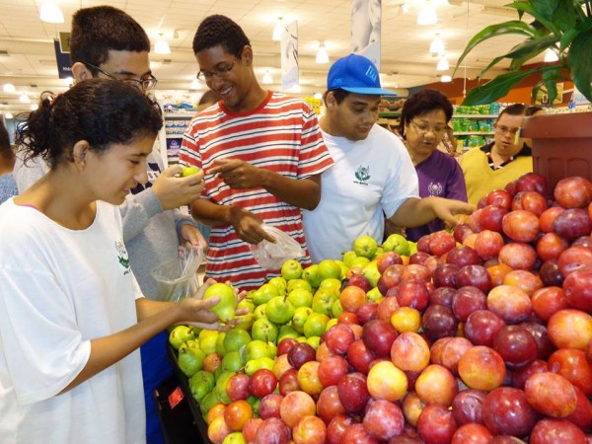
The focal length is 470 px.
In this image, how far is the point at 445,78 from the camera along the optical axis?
53.3ft

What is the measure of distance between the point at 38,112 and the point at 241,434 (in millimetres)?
1005

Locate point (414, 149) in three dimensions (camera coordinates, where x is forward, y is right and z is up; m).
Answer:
(3.17, 0.80, 0.49)

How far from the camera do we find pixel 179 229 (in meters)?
2.13

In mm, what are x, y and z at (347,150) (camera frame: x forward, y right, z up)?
(2447, 269, 371)

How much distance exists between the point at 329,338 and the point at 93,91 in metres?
0.89

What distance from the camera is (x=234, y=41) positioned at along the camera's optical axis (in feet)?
6.65

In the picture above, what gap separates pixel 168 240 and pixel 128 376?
61 cm

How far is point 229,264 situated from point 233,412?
109cm

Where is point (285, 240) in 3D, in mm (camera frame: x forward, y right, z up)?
(2000, -44, -77)

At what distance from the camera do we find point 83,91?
125 cm

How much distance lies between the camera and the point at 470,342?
930 mm

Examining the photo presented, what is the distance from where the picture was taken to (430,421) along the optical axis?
85 cm

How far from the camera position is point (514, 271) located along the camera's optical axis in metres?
1.04

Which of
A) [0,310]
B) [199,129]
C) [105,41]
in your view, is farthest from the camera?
[199,129]

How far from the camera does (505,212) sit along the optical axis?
1235 millimetres

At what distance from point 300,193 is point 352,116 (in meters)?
0.54

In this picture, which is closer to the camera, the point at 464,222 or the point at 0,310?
the point at 0,310

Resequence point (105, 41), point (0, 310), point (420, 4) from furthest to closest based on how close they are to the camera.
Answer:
point (420, 4), point (105, 41), point (0, 310)

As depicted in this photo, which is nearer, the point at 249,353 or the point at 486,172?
the point at 249,353

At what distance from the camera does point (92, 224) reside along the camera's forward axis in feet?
4.52

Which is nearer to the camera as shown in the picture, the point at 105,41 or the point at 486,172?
the point at 105,41

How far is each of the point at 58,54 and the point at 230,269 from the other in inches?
296
